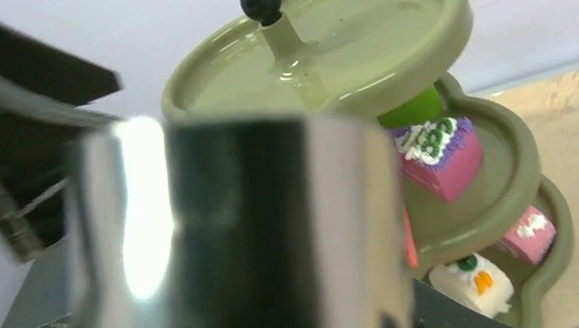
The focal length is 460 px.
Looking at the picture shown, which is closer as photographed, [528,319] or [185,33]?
[528,319]

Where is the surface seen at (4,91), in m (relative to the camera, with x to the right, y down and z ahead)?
(-0.102, -0.026, 0.162)

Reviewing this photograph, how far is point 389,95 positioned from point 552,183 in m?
0.27

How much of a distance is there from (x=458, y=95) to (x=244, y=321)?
1.041 ft

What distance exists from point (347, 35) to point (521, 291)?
24.6 centimetres

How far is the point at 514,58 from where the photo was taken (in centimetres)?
53.4

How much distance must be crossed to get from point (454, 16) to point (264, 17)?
101 mm

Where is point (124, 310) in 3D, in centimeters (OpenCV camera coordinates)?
(-2.7, 2.4, 7.2)

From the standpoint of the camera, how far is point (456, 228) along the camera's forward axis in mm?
274

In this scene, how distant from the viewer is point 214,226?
0.242 feet

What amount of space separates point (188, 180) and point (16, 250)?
0.14 meters

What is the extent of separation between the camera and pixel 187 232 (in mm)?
73

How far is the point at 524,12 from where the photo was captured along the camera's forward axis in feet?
1.63

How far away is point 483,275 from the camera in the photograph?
34.2 centimetres

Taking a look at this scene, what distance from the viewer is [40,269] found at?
0.68m

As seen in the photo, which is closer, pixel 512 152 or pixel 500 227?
pixel 500 227

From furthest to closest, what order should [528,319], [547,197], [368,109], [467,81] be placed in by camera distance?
[467,81], [547,197], [528,319], [368,109]

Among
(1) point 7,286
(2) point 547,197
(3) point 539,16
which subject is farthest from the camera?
(1) point 7,286

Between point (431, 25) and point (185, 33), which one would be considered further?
point (185, 33)

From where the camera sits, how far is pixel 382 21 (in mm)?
270

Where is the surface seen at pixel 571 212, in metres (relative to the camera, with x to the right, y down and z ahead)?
(0.243, 0.042, 0.393)

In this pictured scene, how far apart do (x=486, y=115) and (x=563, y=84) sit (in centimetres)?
22.9

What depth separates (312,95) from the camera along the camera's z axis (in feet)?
0.83
